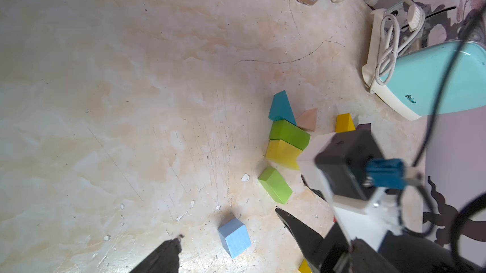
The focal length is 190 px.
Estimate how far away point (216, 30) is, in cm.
26.8
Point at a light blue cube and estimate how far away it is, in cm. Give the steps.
Location: (234, 241)
Opposite edges: (222, 245), (247, 230)
Size in the image = sqrt((247 - 222)^2 + (245 - 230)^2) = 29 px
Actual size ≈ 3.6 cm
Distance = focal length * actual size / size in the image = 190 * 3.6 / 29 = 23.6 cm
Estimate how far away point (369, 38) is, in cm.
48.1
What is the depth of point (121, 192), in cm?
20.8
